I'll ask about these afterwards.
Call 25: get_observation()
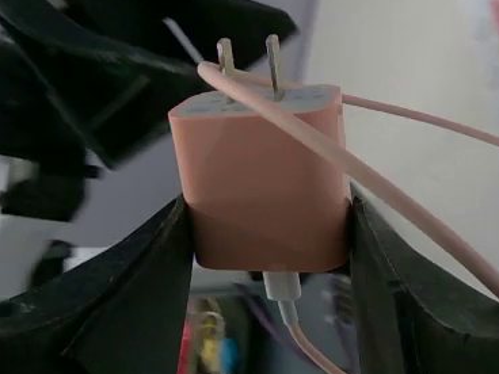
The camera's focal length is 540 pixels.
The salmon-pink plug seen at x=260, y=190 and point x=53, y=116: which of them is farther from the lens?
Farther: point x=53, y=116
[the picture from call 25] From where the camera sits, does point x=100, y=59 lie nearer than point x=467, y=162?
Yes.
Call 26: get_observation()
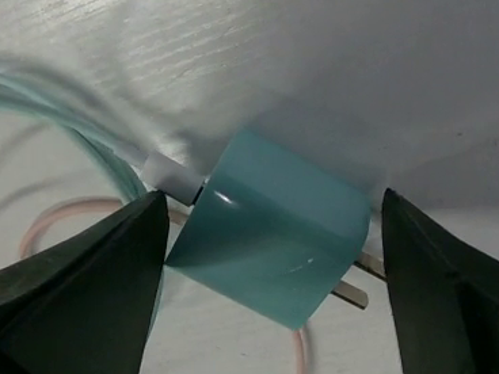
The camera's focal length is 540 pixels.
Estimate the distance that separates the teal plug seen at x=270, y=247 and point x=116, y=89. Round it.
6 cm or so.
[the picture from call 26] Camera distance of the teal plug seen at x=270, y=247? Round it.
13 cm or so.
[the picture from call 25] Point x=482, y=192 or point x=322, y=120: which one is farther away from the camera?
It's point x=482, y=192.
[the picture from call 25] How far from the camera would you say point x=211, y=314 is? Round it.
Maybe 122 cm.
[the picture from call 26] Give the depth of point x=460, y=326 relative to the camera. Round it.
Roughly 8 cm from the viewpoint.
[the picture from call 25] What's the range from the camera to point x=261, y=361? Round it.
99 cm, roughly.
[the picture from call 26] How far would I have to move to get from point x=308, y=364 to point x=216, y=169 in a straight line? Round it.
It's about 9 cm.
